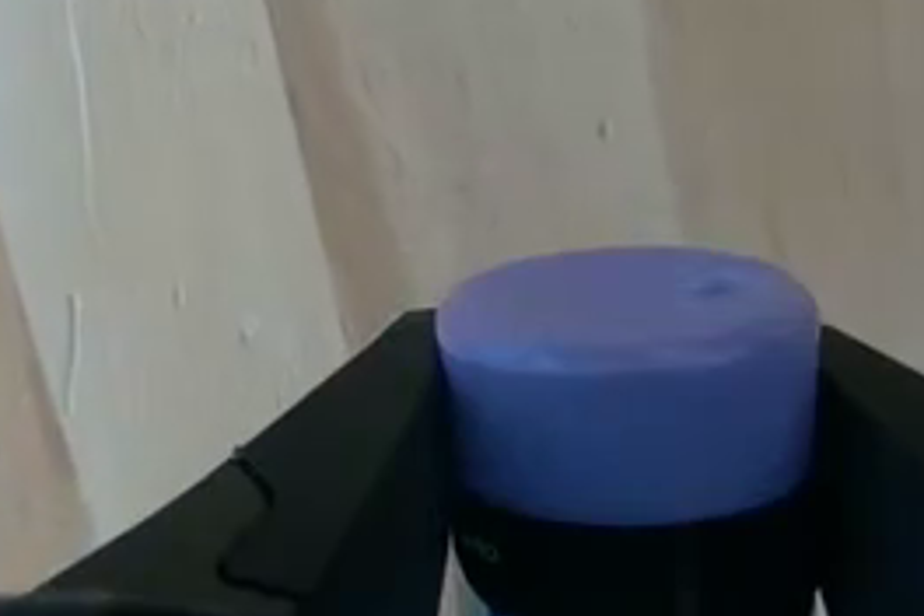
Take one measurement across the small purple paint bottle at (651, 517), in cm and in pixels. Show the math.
Physical size ≈ 2.8 cm
Edge pixels: (458, 519), (804, 517)
Apparent size = √((804 − 458)² + (519 − 517)²) = 346 px
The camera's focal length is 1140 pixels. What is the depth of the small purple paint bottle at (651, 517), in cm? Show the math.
Distance = focal length × physical size / apparent size = 1140 × 2.8 / 346 = 9.2 cm
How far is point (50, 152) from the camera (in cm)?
14.9
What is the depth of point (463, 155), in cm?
14.6
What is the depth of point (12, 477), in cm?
16.3
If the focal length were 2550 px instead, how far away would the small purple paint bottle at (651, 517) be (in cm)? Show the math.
Distance = focal length × physical size / apparent size = 2550 × 2.8 / 346 = 20.6 cm
